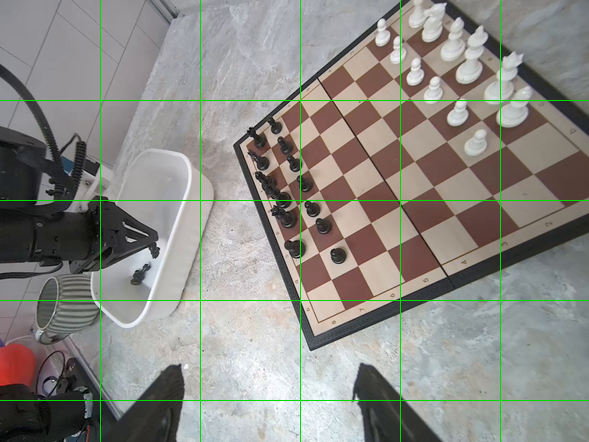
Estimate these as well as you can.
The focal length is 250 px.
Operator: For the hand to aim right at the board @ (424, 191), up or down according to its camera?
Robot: up
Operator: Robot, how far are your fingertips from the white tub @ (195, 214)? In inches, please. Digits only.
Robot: 11.7
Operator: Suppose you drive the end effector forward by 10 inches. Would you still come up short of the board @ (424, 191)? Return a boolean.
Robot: false
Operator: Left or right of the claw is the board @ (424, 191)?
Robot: right
